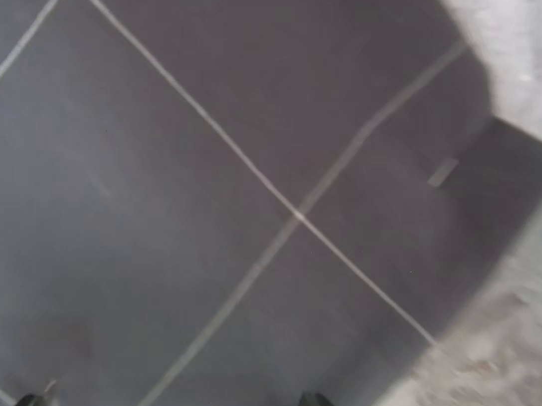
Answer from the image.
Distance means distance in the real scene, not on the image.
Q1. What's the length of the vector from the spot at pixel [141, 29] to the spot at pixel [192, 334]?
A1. About 0.093m.

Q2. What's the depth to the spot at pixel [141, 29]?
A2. About 0.095m.

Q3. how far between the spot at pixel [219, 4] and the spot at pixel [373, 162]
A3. About 0.071m.

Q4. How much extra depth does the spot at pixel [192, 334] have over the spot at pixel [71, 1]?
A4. About 0.025m.

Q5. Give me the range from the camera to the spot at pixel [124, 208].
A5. About 0.099m.

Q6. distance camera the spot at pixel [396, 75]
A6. About 0.131m.

